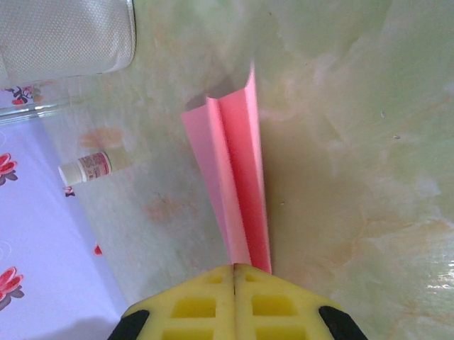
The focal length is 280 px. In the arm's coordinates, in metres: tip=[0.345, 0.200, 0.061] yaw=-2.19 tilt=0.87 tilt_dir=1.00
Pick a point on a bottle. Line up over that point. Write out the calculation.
Bottle: at (88, 167)
Spot straight below the gripper: (317, 219)
Offset right in the image ≈ -0.271 m
Offset up in the image ≈ -0.061 m (measured in the arm's xy plane; from this camera angle, the point appears above the landing spot)
Image right, in the arm's axes = (cos(yaw), sin(yaw)) = (cos(-2.19), sin(-2.19)) = (-0.580, -0.814)
Image up, in the arm's axes = (-sin(yaw), cos(yaw)) = (0.814, -0.580)
Move = offset right × image right + offset up × image up = -0.271 × (-0.580, -0.814) + (-0.061) × (0.814, -0.580) = (0.108, 0.256) m
Target = tip + move = (0.345, 0.200) + (0.108, 0.256) = (0.453, 0.456) m
Length of the move = √(0.108² + 0.256²) = 0.278 m
Lined up already (within 0.02 m)? 0.278 ≥ 0.02, so no
